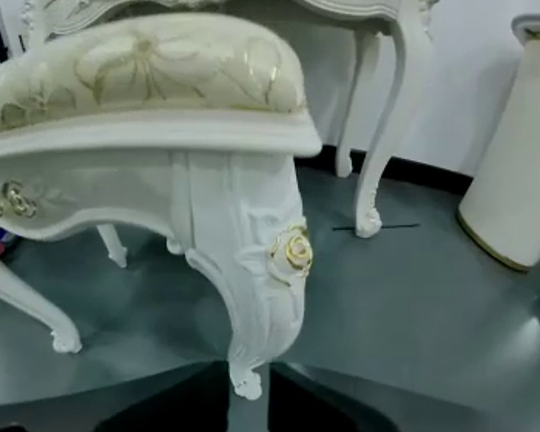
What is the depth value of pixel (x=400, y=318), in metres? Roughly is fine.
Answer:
0.48 m
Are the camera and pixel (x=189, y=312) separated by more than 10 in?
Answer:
Yes
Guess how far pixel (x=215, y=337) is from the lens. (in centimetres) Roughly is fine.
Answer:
41 cm
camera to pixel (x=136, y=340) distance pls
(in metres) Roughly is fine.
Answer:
0.38 m
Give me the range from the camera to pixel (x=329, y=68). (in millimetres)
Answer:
720 mm
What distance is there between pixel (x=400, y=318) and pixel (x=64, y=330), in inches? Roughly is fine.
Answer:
28 in
